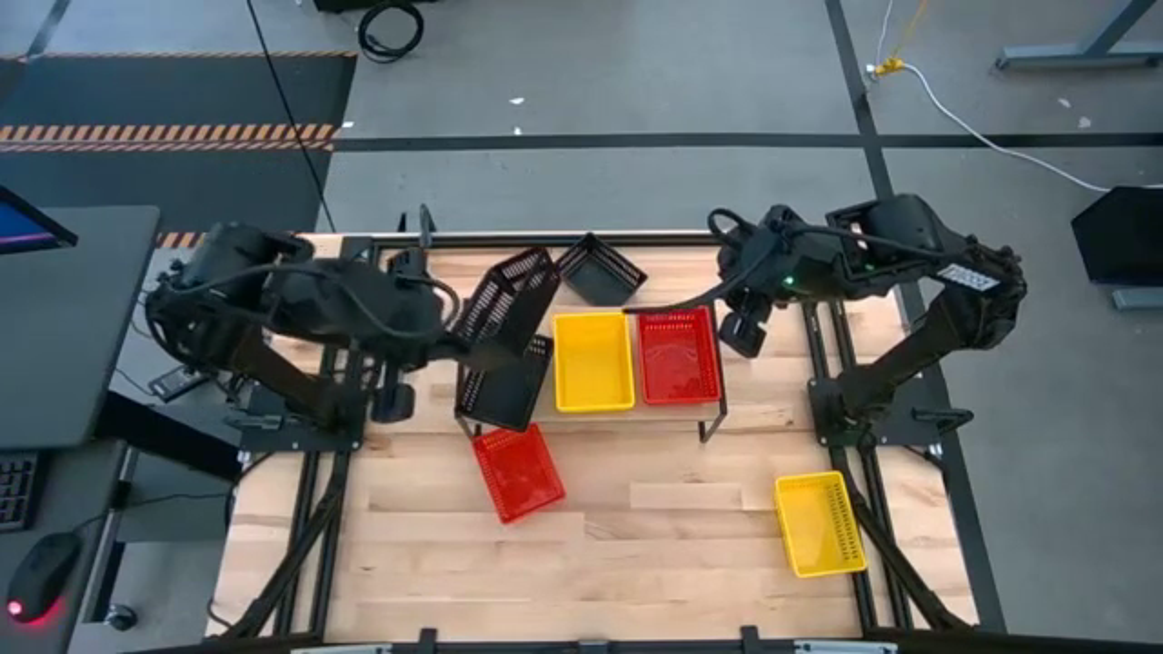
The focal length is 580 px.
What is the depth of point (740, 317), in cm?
63.5
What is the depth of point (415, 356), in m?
0.584
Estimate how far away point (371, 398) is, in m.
0.579
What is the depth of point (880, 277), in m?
0.516
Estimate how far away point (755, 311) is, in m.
0.651
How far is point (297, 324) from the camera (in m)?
0.506
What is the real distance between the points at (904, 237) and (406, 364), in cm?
47.5
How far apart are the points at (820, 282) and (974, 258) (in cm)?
16.3
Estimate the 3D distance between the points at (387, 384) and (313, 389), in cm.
38.9
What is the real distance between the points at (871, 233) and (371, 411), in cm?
50.5
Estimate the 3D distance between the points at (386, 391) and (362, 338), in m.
0.059
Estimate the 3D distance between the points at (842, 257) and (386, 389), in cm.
44.8
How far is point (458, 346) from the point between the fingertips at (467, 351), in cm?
1.6
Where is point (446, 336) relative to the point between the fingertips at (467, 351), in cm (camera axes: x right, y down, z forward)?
-1.7, -1.7, -3.2
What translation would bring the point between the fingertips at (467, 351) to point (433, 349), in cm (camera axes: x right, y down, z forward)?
-2.5, -0.4, -5.5
